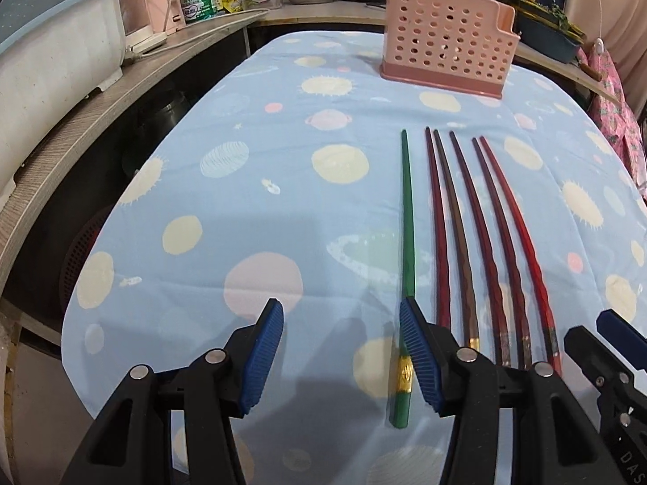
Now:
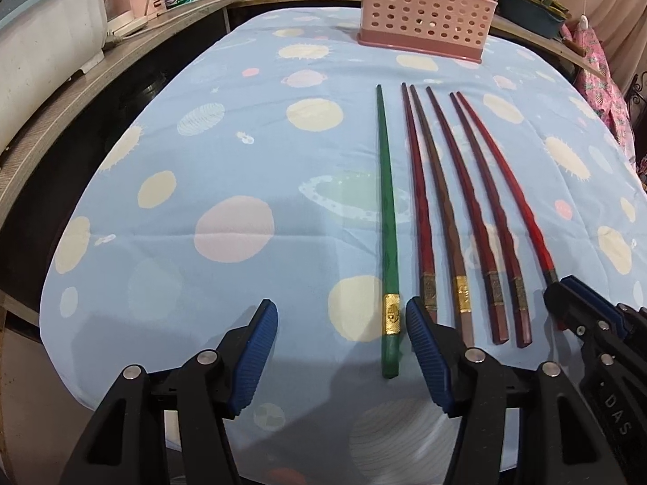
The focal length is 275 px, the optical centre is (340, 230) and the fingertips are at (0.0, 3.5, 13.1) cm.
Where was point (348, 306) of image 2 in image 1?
[371, 368]
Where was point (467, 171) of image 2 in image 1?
[486, 227]
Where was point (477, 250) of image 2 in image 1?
[491, 311]
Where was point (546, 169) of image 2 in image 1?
[561, 220]
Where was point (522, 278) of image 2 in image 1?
[529, 337]
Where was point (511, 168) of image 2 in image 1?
[528, 222]
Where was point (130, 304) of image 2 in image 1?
[160, 350]
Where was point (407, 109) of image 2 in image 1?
[431, 159]
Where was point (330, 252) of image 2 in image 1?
[355, 314]
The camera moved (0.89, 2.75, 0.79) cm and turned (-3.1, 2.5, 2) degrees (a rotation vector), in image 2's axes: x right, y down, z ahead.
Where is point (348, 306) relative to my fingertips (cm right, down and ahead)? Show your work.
In image 1: (371, 368)
Lens distortion: too large to triangulate
Depth by eye ≈ 12.8 cm
Right of the camera ≈ 0.4 cm
Down from the camera ≈ 3.7 cm
Offset = (right, down, depth) - fingertips = (0.4, 3.7, 12.8) - (0.0, 3.5, 13.1) = (0.4, 0.2, -0.3) cm
Between the fingers? yes
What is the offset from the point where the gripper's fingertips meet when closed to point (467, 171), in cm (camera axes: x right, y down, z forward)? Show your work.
In image 1: (486, 227)
Lens distortion: too large to triangulate
Depth by eye ≈ 17.6 cm
Right of the camera ≈ 9.0 cm
Down from the camera ≈ -4.2 cm
Offset = (right, down, depth) - fingertips = (9.0, -4.2, 17.6) - (0.0, 3.5, 13.1) = (9.0, -7.7, 4.5) cm
Between the fingers? no
